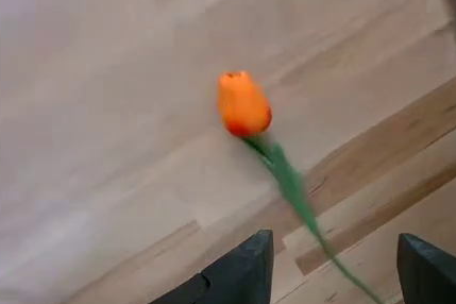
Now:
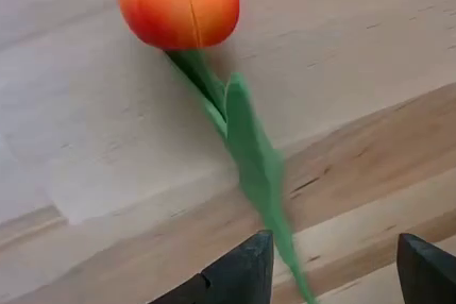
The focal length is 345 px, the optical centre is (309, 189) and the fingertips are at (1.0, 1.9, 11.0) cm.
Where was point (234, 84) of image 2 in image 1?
[275, 147]
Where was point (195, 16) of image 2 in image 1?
[254, 121]
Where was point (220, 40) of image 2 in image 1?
[265, 128]
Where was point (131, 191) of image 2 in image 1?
[231, 204]
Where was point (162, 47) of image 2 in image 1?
[240, 136]
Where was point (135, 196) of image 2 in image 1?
[234, 207]
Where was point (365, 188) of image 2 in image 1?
[351, 184]
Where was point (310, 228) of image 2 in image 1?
[324, 212]
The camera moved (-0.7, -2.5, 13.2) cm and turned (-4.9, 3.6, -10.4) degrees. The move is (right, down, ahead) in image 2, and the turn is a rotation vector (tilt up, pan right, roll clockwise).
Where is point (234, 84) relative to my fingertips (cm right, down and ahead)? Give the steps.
Same point in image 1: (275, 147)
Lens distortion: small
Without the rotation = (275, 147) rotated by (4.9, -3.6, 10.4) degrees = (263, 109)
Parallax in x = 263 - 234 = 29 px
Pixels from centre = 263 - 309 = -46 px
Depth = (focal length * move right - pixels from centre * move ahead) / parallax = (345 * (-0.7) - (-46) * 13.2) / 29 = (-241.5 - (-607.2)) / 29 = 365.7 / 29 = 12.6 cm
Right of the camera = (x - centre x) * depth / focal length = (234 - 309) * 12.6 / 345 = -2.7 cm
Down from the camera = (y - centre y) * depth / focal length = (84 - 189) * 12.6 / 345 = -3.8 cm
Offset = (right, down, depth) - fingertips = (-2.7, -3.8, 12.6) - (1.0, 1.9, 11.0) = (-3.7, -5.7, 1.6) cm
Would closing now pinch that exact spot? no
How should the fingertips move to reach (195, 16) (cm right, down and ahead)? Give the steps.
Same point in image 1: (254, 121)
Lens distortion: small
Without the rotation = (254, 121) rotated by (4.9, -3.6, 10.4) degrees = (247, 78)
Parallax in y = 78 - 16 = 62 px
Pixels from centre = 78 - 189 = -111 px
Depth = (focal length * move down - pixels from centre * move ahead) / parallax = (345 * (-2.5) - (-111) * 13.2) / 62 = (-862.5 - (-1465.2)) / 62 = 602.7 / 62 = 9.7 cm
Right of the camera = (x - centre x) * depth / focal length = (195 - 309) * 9.7 / 345 = -3.2 cm
Down from the camera = (y - centre y) * depth / focal length = (16 - 189) * 9.7 / 345 = -4.9 cm
Offset = (right, down, depth) - fingertips = (-3.2, -4.9, 9.7) - (1.0, 1.9, 11.0) = (-4.2, -6.8, -1.3) cm
Would closing now pinch that exact spot? no
